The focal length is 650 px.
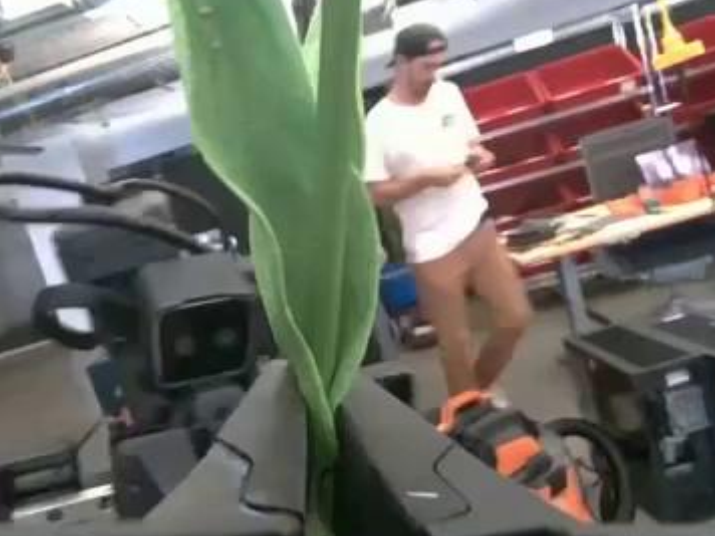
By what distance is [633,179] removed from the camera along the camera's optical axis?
11.666 feet

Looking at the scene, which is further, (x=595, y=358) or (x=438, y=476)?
(x=595, y=358)

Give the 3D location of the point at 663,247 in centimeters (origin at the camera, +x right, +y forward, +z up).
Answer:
(146.1, 340.1, 9.7)

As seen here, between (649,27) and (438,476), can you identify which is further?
(649,27)

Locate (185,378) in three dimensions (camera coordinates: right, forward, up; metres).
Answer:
(-0.072, 0.263, -0.046)

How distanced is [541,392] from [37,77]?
3.925m

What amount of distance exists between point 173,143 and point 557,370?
10.467 feet

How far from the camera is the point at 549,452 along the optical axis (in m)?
1.899

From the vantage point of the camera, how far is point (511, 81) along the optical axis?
4.188 meters

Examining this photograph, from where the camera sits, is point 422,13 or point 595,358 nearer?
point 595,358

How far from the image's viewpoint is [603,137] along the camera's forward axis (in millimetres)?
3599

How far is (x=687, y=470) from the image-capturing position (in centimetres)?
212.8

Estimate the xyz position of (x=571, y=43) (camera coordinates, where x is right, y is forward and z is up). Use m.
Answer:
(1.325, 4.363, 1.426)

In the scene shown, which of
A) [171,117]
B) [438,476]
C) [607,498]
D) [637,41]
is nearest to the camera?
[438,476]

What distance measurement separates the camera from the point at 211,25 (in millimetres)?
80

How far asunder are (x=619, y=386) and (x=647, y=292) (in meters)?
1.759

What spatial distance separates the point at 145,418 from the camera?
25.9cm

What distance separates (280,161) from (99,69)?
503.7cm

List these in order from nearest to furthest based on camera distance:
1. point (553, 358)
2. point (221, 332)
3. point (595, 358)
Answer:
1. point (221, 332)
2. point (595, 358)
3. point (553, 358)

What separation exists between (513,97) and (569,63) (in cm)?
38.9

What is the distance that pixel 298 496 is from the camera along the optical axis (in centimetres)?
6.4

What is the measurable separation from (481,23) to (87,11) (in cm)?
263.0

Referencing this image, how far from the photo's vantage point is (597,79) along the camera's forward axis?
4207 millimetres
